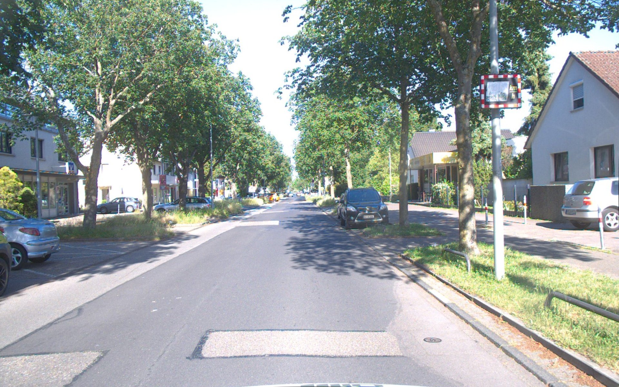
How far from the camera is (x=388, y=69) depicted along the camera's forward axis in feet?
56.8

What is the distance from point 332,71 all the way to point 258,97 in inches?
1112

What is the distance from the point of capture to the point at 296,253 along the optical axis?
42.2ft

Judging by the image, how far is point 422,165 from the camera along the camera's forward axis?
133 feet

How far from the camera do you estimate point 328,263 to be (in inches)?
439

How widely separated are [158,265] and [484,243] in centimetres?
778

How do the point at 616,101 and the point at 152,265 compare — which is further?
the point at 616,101

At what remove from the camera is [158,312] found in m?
6.85

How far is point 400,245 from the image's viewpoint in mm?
14355

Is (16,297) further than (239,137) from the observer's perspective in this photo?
No

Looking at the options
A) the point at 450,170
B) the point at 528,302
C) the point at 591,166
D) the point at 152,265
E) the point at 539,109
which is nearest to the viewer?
the point at 528,302

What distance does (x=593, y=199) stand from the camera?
1463 centimetres

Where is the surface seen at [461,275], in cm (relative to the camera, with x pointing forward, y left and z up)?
(855, -242, -133)

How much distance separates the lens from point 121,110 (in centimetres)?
2414

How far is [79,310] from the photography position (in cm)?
724

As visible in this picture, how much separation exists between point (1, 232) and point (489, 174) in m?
26.8

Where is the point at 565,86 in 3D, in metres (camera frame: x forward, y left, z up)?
(22.88, -11.04, 4.33)

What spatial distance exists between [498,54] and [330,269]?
4.98m

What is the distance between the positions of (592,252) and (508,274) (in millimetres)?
3940

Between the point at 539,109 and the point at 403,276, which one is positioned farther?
the point at 539,109

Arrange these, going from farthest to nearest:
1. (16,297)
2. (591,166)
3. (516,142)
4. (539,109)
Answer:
(516,142) > (539,109) > (591,166) > (16,297)

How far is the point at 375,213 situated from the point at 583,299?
14.8 meters

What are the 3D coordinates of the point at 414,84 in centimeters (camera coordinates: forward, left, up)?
(1871, -360, 362)
